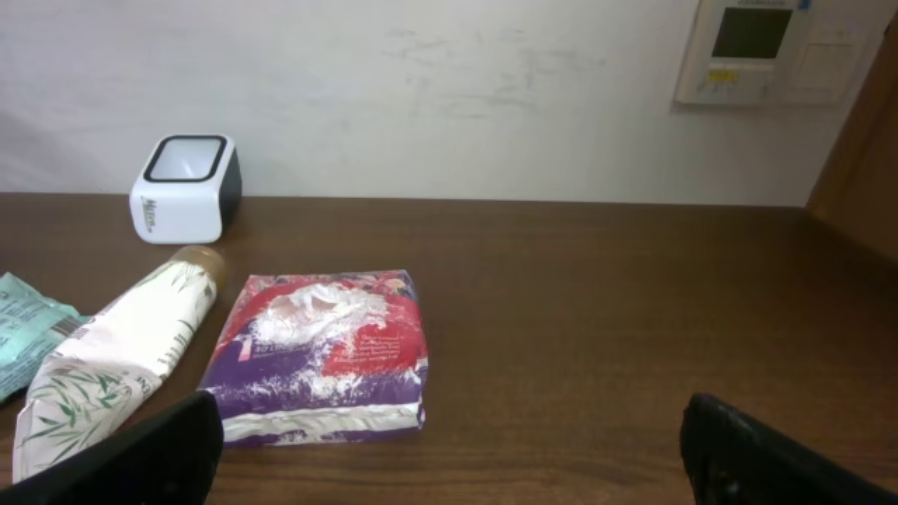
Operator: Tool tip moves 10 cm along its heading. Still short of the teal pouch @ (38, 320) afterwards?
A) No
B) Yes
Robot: B
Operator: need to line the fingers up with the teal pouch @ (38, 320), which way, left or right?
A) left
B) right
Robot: A
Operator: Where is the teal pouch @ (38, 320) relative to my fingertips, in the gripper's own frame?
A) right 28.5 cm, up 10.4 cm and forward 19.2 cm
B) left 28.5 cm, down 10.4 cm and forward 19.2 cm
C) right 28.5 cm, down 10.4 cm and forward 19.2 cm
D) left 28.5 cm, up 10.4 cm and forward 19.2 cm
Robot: B
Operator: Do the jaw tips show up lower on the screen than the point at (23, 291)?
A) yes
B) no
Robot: A
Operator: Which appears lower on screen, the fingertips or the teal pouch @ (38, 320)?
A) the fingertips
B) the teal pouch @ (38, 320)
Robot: A
